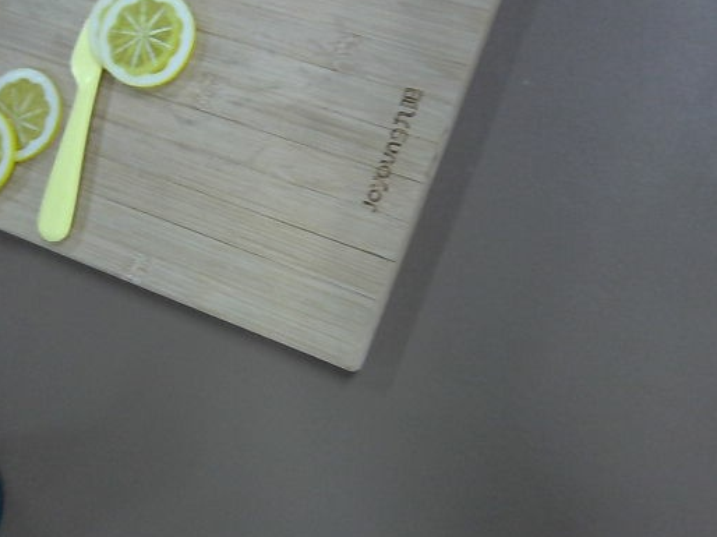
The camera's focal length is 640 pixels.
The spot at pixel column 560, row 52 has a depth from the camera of 35 cm.
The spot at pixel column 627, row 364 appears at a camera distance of 33 cm.
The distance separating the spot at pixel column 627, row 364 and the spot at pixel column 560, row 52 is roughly 17 cm.
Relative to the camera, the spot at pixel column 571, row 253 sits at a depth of 34 cm.
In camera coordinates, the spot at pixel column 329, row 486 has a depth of 36 cm.
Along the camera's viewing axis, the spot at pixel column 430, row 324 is 35 cm out.
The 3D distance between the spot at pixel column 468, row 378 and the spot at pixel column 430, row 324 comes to 4 cm.
